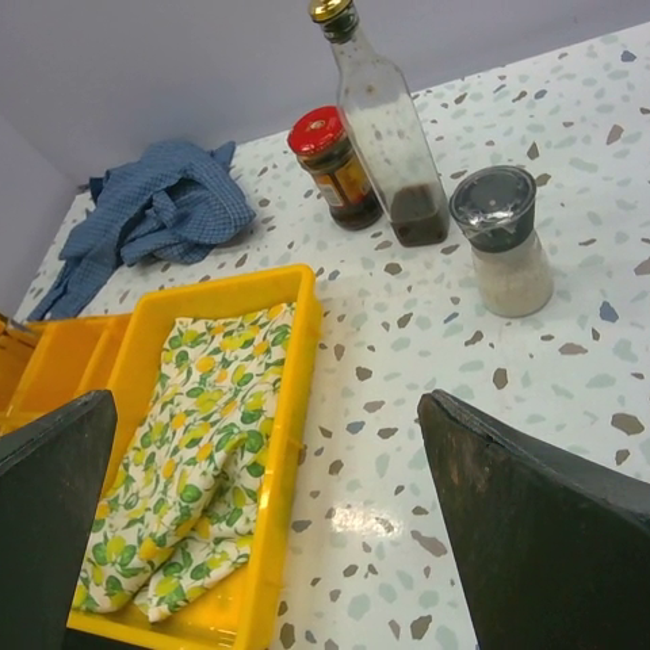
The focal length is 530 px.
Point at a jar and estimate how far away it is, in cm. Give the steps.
Position in the image: (333, 165)
Opposite edges: (307, 114), (358, 229)
Size in the image = √((358 - 307)² + (229 - 114)²) = 126 px
Real size ≈ 14.3 cm
Depth = focal length × real size / size in the image = 530 × 14.3 / 126 = 60.2 cm
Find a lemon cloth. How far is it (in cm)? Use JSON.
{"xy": [198, 448], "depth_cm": 51.0}
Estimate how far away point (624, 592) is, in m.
0.062
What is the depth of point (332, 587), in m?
0.440
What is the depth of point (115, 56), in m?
0.820
